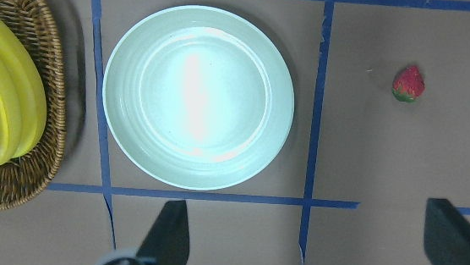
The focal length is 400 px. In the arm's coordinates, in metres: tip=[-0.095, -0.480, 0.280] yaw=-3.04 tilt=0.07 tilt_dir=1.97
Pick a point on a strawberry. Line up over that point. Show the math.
Strawberry: at (408, 85)
Spot straight below the gripper: (288, 82)
Offset right in the image ~ 0.123 m
Offset up in the image ~ -0.005 m
Image right, in the arm's axes = (cos(yaw), sin(yaw)) = (cos(-3.04), sin(-3.04)) = (-0.995, -0.101)
Image up, in the arm's axes = (-sin(yaw), cos(yaw)) = (0.101, -0.995)
Move = offset right * image right + offset up * image up = 0.123 * (-0.995, -0.101) + (-0.005) * (0.101, -0.995) = (-0.123, -0.007) m
New position = tip + move = (-0.095, -0.480) + (-0.123, -0.007) = (-0.218, -0.487) m
Length of the move = sqrt((-0.123)**2 + (-0.007)**2) = 0.123 m
Lined up already (within 0.02 m)? 0.123 >= 0.02, so no
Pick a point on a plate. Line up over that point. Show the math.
Plate: at (198, 86)
Spot straight below the gripper: (288, 82)
Offset right in the image ~ -0.095 m
Offset up in the image ~ -0.005 m
Image right, in the arm's axes = (cos(yaw), sin(yaw)) = (cos(-3.04), sin(-3.04)) = (-0.995, -0.101)
Image up, in the arm's axes = (-sin(yaw), cos(yaw)) = (0.101, -0.995)
Move = offset right * image right + offset up * image up = -0.095 * (-0.995, -0.101) + (-0.005) * (0.101, -0.995) = (0.094, 0.015) m
New position = tip + move = (-0.095, -0.480) + (0.094, 0.015) = (-0.001, -0.465) m
Length of the move = sqrt(0.094**2 + 0.015**2) = 0.095 m
Lined up already (within 0.02 m)? 0.095 >= 0.02, so no
